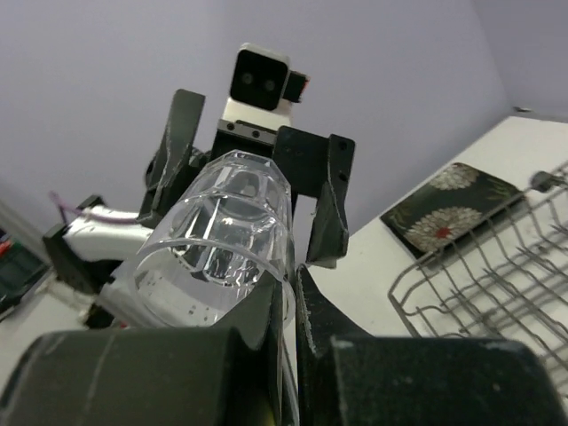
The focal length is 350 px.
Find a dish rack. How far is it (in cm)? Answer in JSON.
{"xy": [500, 287], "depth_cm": 49.7}
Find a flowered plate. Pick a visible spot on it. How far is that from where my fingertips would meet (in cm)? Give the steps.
Where the fingertips would meet: pixel (287, 260), depth: about 14.9 cm
Flowered plate: pixel (450, 204), depth: about 67.2 cm
Ahead = object depth - fingertip depth = 67.2 - 14.9 = 52.3 cm
Right of the fingertips: about 31.0 cm
Down from the fingertips: about -4.5 cm
Distance = sqrt(ahead^2 + right^2 + down^2) = sqrt(52.3^2 + 31.0^2 + (-4.5)^2) = 61.0 cm
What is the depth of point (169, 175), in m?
0.206
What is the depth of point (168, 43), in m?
0.663
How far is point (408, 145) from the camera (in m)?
0.830
